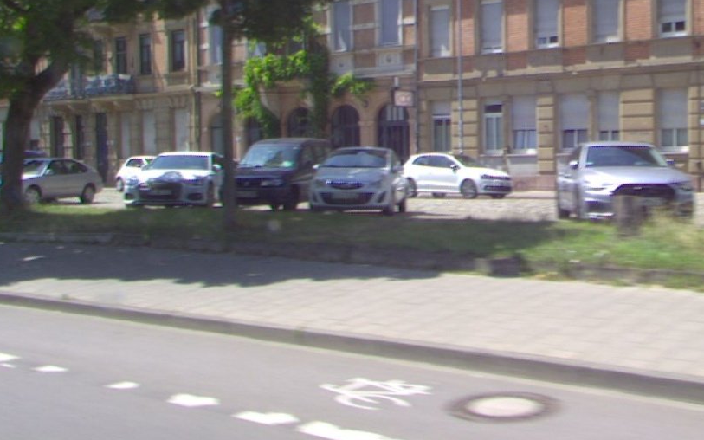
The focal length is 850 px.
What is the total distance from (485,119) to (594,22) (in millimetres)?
5512

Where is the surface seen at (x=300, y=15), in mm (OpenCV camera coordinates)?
(-883, -3503, 15524)

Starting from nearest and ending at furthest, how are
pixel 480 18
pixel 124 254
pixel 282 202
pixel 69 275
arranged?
pixel 69 275, pixel 124 254, pixel 282 202, pixel 480 18

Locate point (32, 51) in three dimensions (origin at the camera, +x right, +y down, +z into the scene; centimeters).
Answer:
(-665, -350, 1992)

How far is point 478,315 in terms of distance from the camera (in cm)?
792

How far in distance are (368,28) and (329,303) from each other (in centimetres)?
2632

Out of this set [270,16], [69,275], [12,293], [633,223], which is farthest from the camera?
[270,16]

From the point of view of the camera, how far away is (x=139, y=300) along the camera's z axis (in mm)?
10325

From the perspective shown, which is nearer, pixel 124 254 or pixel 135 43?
pixel 124 254

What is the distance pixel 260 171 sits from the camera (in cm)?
2027

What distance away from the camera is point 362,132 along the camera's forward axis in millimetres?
34706

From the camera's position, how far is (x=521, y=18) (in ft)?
95.7

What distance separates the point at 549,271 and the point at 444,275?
132 cm

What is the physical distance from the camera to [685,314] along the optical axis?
717cm

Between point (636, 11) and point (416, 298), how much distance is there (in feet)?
66.7

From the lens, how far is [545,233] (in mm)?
12257

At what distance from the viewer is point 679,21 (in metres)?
25.3

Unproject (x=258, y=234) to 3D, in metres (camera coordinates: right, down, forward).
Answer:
(-1.40, 0.21, 14.06)

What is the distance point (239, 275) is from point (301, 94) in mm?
24555

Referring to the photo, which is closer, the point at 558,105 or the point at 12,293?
the point at 12,293

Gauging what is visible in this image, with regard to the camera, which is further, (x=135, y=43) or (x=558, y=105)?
(x=135, y=43)

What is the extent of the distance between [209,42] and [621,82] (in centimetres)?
2113

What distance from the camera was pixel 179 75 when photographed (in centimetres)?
4253
